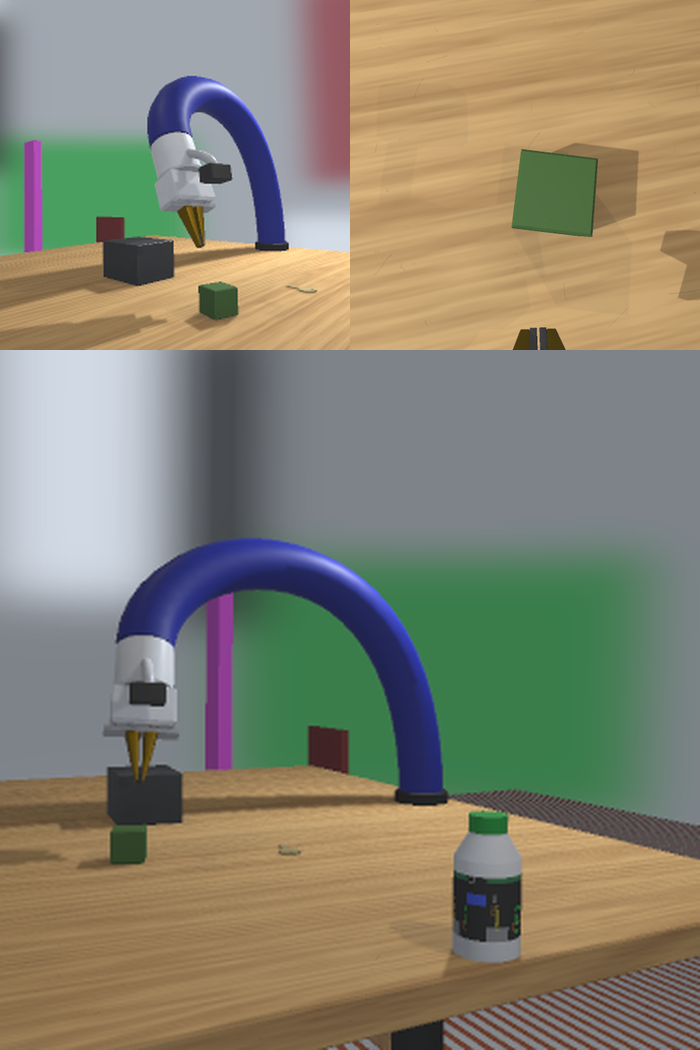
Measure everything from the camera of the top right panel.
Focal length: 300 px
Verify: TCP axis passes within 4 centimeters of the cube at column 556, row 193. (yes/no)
Yes
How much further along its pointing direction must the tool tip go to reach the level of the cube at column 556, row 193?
61 millimeters
